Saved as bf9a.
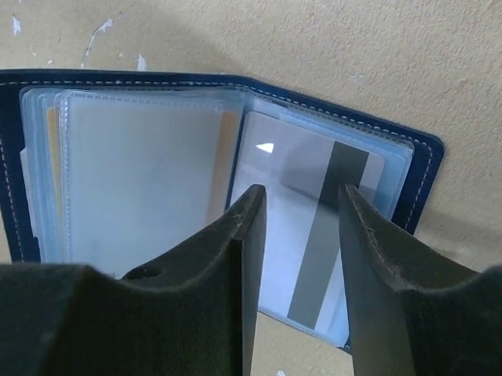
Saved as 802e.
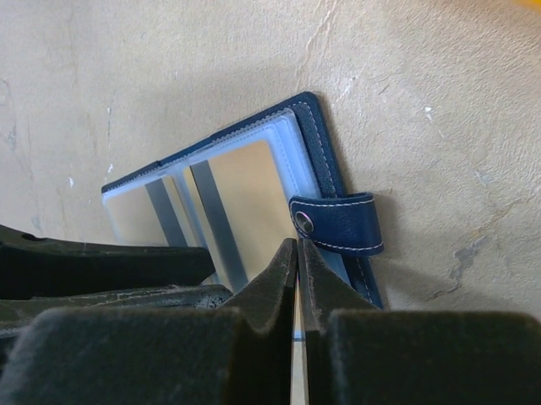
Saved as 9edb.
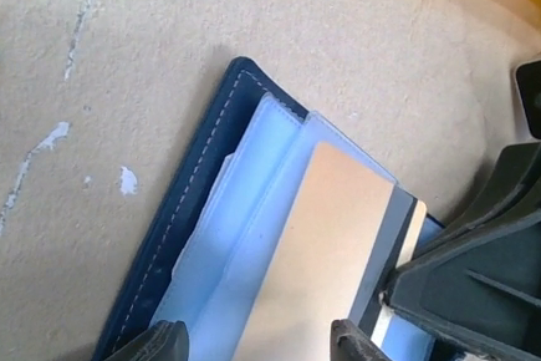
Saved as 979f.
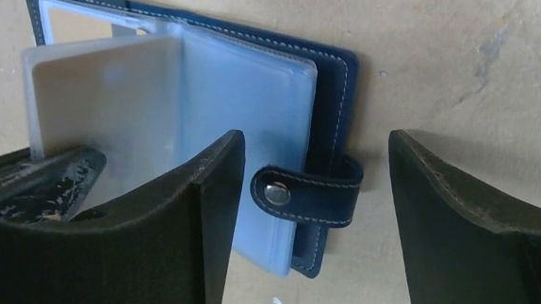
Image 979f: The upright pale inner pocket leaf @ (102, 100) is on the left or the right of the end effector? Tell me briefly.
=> Left!
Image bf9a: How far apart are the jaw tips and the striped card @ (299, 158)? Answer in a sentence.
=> I estimate 0.014 m.
